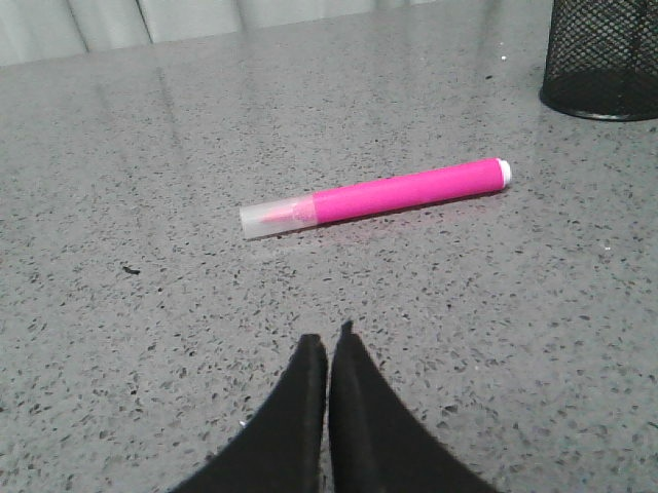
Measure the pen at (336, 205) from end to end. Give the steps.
True span ≈ 13.0 cm
Endpoints: (241, 224), (511, 171)
Apparent span = √((511 − 241)² + (224 − 171)²) = 275 px
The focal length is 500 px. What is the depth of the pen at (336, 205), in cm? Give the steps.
Distance from the camera = focal length × true span / apparent span = 500 × 13.0 / 275 = 23.6 cm
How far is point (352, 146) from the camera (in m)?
0.304
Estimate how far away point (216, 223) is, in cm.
25.0
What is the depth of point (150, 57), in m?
0.539
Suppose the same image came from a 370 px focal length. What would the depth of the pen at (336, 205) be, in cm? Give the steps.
Distance from the camera = focal length × true span / apparent span = 370 × 13.0 / 275 = 17.5 cm
